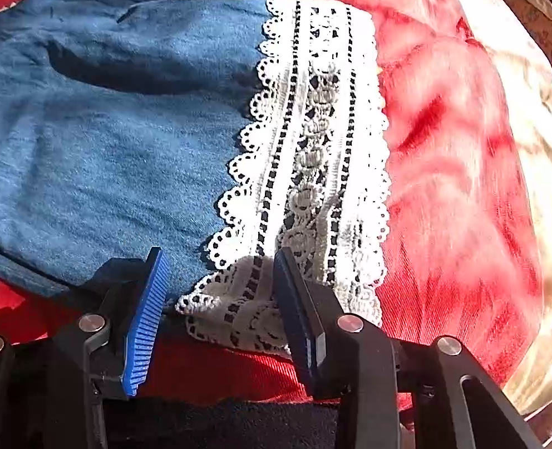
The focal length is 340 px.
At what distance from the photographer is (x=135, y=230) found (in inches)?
5.35

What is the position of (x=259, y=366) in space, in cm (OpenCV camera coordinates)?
(-0.4, 5.3, 12.0)

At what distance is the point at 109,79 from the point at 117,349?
158mm

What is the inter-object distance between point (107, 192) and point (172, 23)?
0.349 ft

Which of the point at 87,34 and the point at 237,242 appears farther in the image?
the point at 87,34

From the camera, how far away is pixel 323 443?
11.3 centimetres

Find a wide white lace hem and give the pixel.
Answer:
[313, 141]

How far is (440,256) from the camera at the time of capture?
0.133 meters

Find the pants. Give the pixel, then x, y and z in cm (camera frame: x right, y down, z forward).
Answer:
[69,119], at (-11.5, -5.7, 16.1)

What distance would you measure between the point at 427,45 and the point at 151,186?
8.73 inches

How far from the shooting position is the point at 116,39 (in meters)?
0.161

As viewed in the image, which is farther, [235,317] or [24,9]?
[24,9]

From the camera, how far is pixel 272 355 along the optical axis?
120 mm

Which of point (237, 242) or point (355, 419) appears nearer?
point (355, 419)

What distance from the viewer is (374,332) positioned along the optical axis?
0.081 meters

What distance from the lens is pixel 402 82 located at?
194 mm

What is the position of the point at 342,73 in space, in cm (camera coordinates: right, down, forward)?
(3.7, -7.7, 16.6)

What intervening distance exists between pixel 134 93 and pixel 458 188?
0.187 meters

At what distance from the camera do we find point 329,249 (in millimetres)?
125
